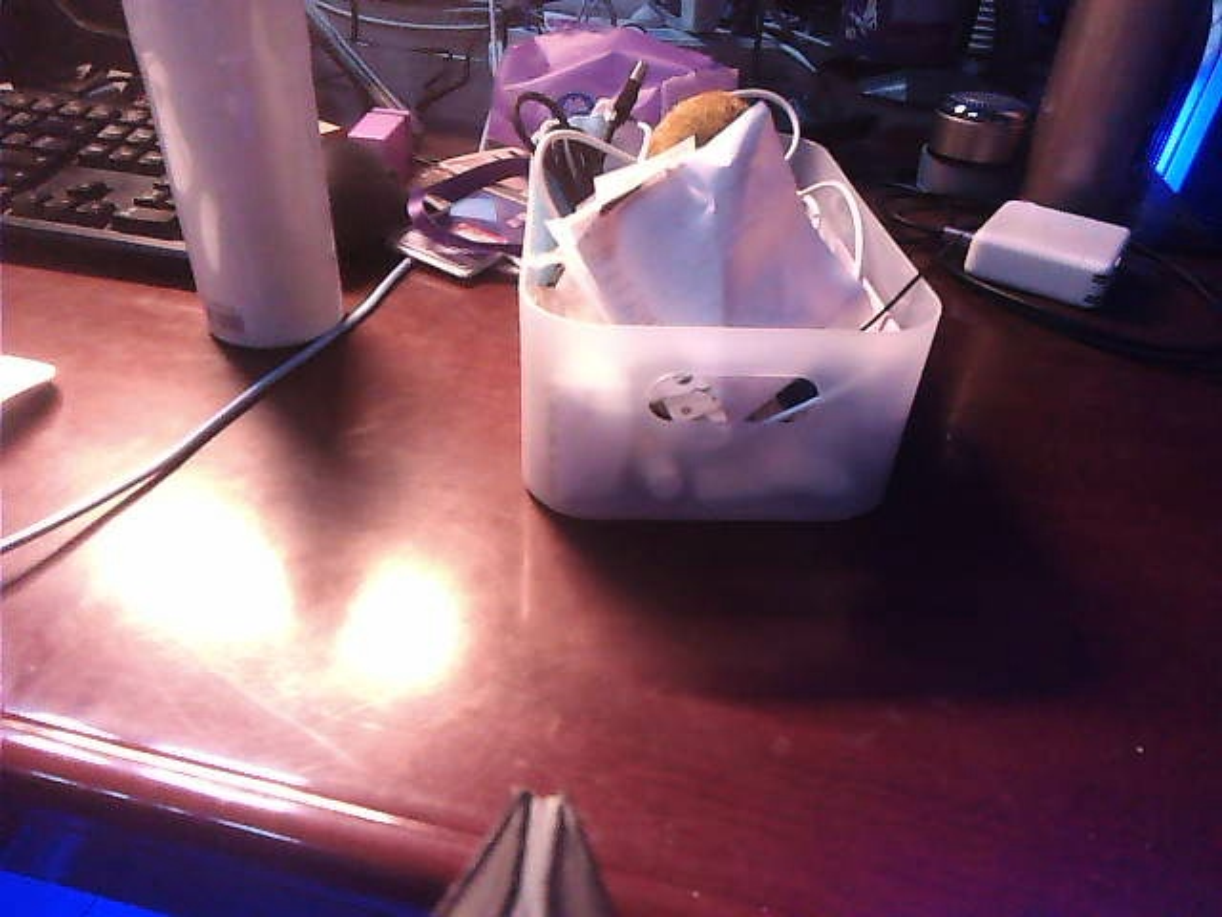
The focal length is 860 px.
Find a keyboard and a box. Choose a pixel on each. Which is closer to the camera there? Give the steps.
Keyboard: at (83, 167), depth ≈ 51.7 cm
Box: at (604, 457), depth ≈ 31.5 cm
Depths: 31.5 < 51.7
Closer: box
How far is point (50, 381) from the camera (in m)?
0.39
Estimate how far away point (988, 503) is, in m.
0.36
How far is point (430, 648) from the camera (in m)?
0.28
